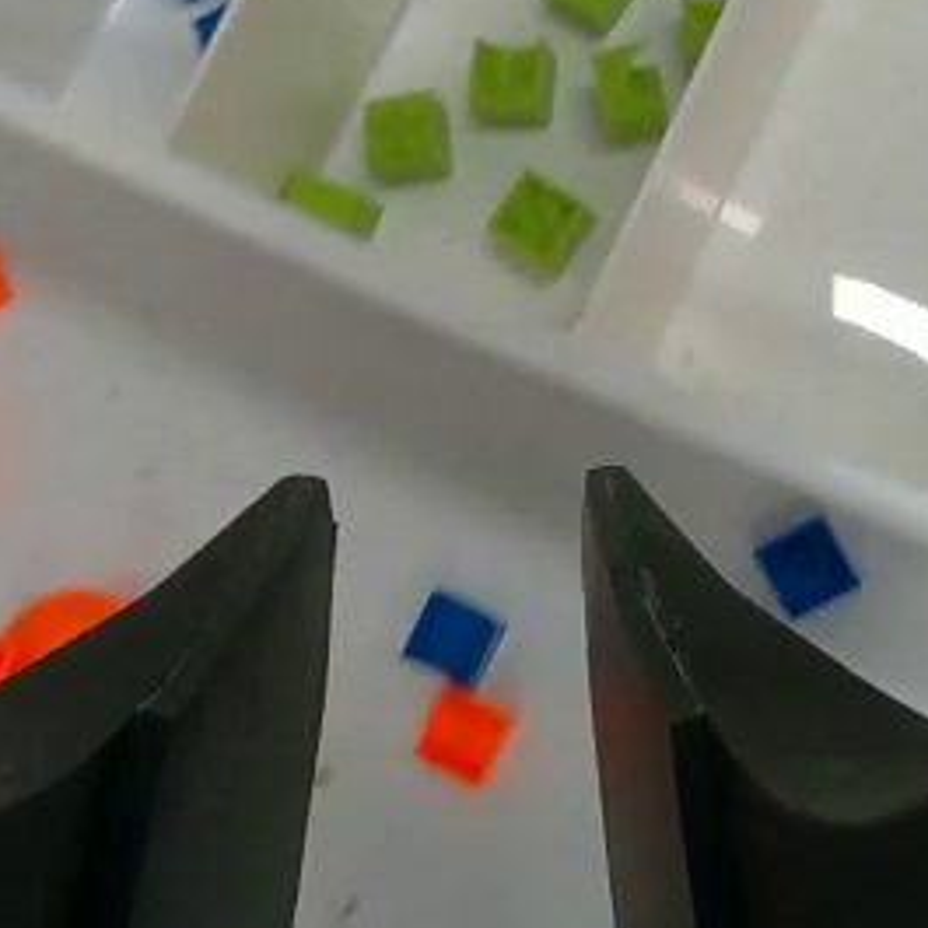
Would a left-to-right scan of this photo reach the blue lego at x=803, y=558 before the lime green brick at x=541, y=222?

no

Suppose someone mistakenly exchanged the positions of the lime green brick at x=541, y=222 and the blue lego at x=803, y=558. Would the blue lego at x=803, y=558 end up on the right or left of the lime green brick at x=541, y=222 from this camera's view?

left

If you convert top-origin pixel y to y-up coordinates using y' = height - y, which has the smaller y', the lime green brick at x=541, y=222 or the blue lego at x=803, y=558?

the blue lego

